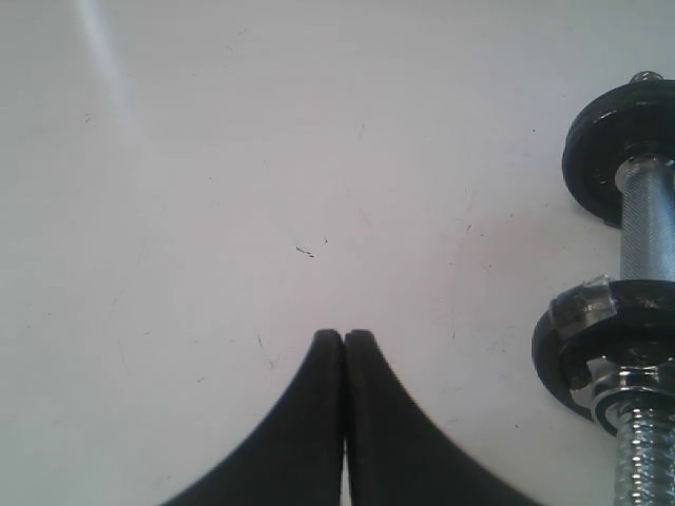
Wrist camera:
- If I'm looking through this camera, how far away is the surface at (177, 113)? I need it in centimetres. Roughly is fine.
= 44
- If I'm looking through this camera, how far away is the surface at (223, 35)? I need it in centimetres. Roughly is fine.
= 57
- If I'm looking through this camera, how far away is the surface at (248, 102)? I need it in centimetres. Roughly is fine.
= 46
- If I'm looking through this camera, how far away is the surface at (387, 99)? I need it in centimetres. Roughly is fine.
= 46
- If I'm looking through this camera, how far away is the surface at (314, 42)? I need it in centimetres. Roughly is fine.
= 56
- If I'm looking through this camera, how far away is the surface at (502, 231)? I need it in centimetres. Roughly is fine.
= 33
